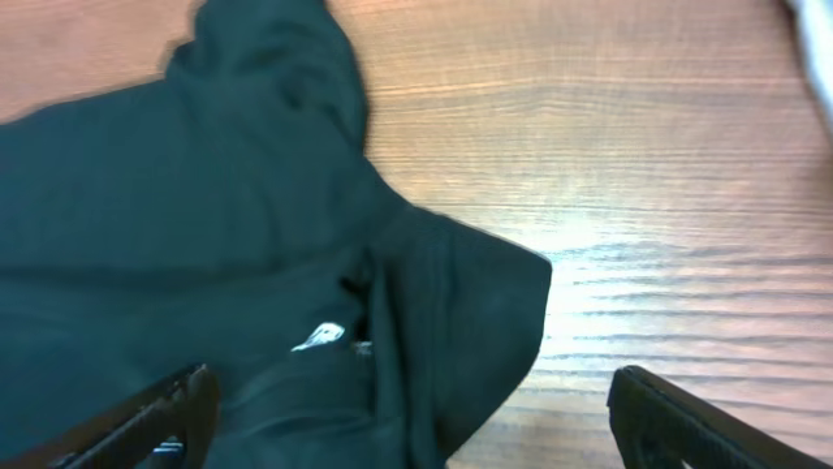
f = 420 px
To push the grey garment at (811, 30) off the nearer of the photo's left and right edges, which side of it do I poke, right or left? left
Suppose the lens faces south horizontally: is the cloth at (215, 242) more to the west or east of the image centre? east
